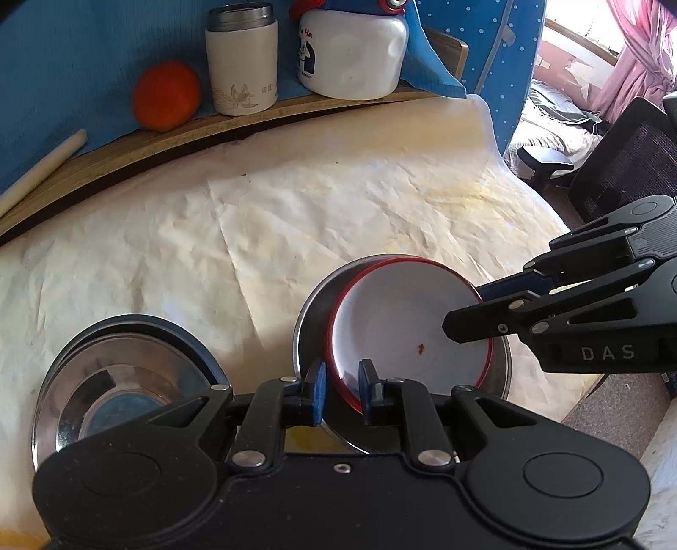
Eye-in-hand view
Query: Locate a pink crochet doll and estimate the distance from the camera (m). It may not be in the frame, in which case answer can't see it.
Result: can't see it
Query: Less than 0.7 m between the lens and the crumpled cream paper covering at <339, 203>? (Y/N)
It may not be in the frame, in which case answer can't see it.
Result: Y
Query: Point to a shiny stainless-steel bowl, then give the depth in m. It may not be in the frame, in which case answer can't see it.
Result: <123, 381>, 0.17 m
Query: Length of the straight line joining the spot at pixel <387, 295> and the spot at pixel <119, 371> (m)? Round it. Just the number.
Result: 0.18
